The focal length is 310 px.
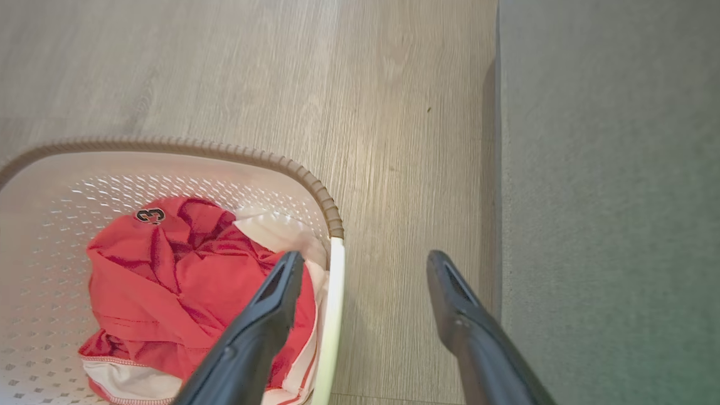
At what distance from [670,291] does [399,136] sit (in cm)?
32.9

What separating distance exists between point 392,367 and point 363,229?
15.2 centimetres

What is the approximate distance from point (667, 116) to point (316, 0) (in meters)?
0.519

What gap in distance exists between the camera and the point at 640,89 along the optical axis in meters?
0.130

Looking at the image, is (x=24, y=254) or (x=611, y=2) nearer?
(x=611, y=2)

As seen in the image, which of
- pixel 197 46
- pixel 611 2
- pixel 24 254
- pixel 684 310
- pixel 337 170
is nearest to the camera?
pixel 684 310

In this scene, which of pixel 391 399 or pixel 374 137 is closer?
pixel 391 399

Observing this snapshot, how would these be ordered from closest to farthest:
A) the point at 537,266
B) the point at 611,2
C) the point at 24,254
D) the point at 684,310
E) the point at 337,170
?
the point at 684,310 < the point at 611,2 < the point at 537,266 < the point at 24,254 < the point at 337,170

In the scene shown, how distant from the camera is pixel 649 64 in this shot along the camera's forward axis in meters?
0.127

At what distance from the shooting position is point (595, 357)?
0.138 meters

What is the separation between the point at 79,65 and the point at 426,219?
604 millimetres

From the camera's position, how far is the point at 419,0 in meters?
0.488

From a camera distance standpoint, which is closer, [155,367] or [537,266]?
[537,266]

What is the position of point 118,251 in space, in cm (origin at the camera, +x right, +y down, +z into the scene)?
(-21.5, 4.4, 27.0)

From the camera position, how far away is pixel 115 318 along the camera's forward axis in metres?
0.257

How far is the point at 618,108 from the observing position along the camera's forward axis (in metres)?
0.141

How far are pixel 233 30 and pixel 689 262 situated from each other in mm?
582

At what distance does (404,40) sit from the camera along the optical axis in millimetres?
462

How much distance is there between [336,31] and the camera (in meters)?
0.477

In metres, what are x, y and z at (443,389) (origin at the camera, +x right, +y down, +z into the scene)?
(0.085, 0.191, 0.309)

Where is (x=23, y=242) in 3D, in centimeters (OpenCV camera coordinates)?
(-28.2, 3.3, 24.8)

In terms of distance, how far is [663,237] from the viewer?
4.47 inches

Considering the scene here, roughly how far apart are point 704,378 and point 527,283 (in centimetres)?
11.3
